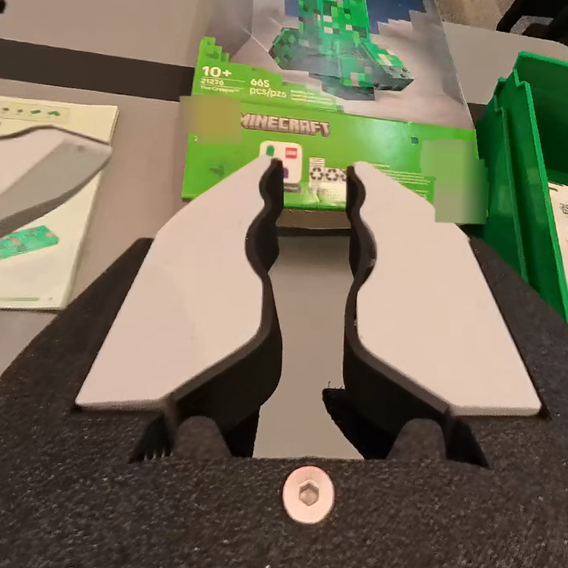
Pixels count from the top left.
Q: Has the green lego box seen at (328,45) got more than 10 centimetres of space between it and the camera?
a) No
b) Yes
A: b)
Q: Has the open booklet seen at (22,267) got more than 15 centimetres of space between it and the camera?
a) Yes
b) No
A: a)
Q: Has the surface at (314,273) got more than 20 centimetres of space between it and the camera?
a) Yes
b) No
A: a)
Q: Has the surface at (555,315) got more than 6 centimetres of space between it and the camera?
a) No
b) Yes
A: b)
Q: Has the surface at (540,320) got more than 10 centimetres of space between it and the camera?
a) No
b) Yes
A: a)
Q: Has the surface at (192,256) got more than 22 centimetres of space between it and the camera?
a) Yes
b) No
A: b)
